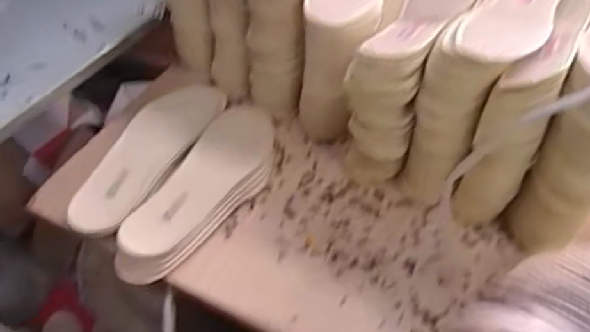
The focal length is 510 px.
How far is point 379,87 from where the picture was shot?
49.7 cm

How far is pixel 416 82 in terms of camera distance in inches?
19.80

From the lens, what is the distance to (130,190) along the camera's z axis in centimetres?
58.3

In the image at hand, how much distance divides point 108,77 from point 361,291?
1.134 m

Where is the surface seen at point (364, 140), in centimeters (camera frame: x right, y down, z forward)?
(7.7, -2.8, 57.0)

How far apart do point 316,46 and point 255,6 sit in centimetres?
8.4

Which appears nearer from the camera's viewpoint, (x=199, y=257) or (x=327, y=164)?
(x=199, y=257)

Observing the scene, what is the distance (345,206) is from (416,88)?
0.175m

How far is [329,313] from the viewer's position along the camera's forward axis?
52.6 centimetres

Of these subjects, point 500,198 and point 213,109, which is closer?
point 500,198

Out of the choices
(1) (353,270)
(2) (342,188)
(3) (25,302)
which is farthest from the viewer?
(3) (25,302)

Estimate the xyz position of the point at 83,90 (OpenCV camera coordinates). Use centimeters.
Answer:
(-59.3, -21.2, 143.3)

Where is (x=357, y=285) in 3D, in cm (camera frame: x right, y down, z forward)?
(6.7, 12.8, 54.8)

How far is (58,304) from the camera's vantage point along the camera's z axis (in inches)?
43.28

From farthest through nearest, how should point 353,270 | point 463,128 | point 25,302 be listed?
1. point 25,302
2. point 353,270
3. point 463,128

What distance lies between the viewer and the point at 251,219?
596mm

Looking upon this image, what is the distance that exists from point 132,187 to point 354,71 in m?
0.284

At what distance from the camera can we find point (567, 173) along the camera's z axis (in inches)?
18.37

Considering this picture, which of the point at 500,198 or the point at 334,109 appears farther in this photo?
the point at 334,109

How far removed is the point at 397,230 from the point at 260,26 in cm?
28.6

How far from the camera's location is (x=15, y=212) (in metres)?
1.175

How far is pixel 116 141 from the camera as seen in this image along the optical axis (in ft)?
2.038

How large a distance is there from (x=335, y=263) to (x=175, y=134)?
252 millimetres
